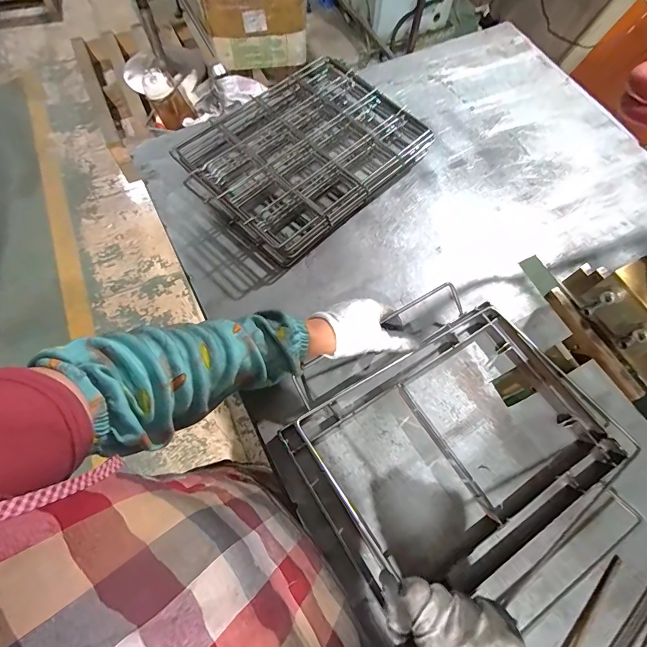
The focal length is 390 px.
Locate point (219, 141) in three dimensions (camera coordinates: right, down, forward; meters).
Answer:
(-0.158, -0.277, 0.585)

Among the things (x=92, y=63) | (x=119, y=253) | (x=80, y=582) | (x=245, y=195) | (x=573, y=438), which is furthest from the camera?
(x=92, y=63)

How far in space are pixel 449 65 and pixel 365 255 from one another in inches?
18.40

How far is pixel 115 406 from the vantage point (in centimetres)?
30.7

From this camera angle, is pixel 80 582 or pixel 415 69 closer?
pixel 80 582

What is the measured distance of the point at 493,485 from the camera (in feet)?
1.452

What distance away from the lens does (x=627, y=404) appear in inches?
18.94

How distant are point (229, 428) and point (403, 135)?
3.398ft

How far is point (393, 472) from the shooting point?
444 mm

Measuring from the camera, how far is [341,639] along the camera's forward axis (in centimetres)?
27.7

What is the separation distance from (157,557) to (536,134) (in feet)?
2.614

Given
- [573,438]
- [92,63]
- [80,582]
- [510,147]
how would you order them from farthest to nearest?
1. [92,63]
2. [510,147]
3. [573,438]
4. [80,582]

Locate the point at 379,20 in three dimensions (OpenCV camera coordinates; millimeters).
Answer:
(289, -1562, 1988)

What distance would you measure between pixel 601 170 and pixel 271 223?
558mm

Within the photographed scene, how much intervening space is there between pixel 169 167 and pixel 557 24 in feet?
7.634

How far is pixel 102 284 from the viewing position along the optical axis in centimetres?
151.7

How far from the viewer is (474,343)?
0.509m

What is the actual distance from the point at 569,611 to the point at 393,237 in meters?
0.483

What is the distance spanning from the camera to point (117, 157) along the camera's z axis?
5.904 ft

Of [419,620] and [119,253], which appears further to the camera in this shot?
[119,253]

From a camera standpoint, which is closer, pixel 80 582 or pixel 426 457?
pixel 80 582

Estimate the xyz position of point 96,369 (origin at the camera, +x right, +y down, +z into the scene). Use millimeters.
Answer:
(-175, 35, 298)

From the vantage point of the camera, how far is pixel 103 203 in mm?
1697
